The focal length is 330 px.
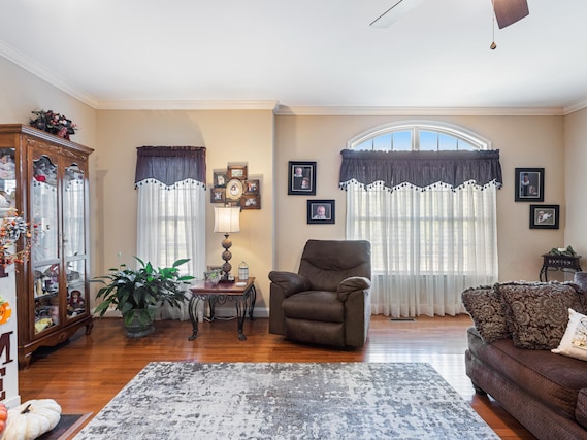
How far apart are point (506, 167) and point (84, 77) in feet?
16.7

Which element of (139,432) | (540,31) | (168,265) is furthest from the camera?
(168,265)

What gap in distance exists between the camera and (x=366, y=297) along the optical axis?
10.4 feet

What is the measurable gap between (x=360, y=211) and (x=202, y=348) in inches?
97.4

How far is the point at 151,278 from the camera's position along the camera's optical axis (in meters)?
3.55

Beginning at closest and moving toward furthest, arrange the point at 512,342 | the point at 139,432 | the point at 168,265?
1. the point at 139,432
2. the point at 512,342
3. the point at 168,265

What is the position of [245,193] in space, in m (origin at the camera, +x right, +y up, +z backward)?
(-0.59, 0.33, -4.12)

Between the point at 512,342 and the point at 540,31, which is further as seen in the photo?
the point at 540,31

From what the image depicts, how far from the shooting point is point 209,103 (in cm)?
413

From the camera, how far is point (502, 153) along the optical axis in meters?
4.34

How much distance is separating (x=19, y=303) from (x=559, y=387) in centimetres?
370

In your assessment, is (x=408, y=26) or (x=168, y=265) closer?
(x=408, y=26)

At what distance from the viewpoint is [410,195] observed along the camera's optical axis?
4.31 m

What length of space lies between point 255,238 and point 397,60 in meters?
2.47

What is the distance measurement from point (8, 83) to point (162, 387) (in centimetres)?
293

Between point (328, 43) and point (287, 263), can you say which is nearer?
point (328, 43)

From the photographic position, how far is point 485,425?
1.67m

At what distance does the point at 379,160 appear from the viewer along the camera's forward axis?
4.32 meters

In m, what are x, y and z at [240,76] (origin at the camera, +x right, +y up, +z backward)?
(-0.54, 1.47, -3.43)

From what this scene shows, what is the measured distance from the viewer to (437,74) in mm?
3353

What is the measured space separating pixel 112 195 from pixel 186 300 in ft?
5.28

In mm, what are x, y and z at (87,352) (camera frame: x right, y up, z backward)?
(-1940, -1252, -3172)

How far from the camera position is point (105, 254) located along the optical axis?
4.22 meters
